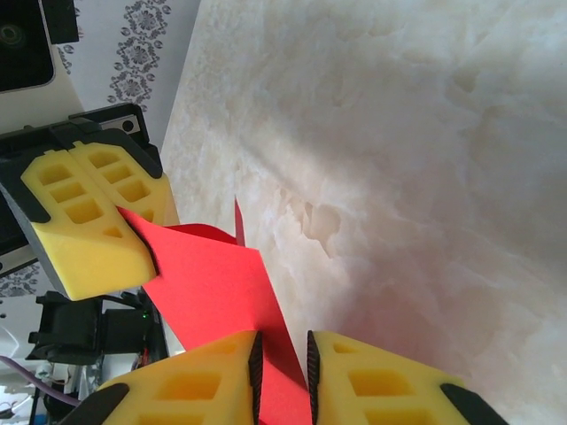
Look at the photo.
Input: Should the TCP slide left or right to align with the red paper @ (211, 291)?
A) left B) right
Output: A
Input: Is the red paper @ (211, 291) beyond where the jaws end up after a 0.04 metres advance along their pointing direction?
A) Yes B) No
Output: B
